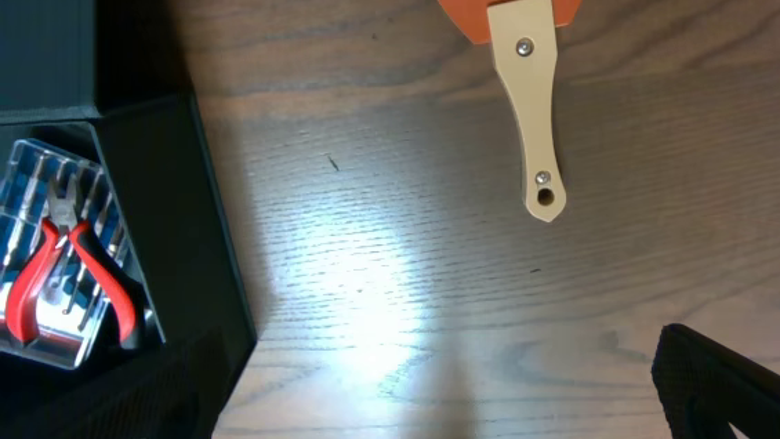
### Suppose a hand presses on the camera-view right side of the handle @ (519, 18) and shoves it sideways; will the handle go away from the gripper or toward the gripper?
toward the gripper

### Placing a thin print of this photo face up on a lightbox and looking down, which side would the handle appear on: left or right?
right

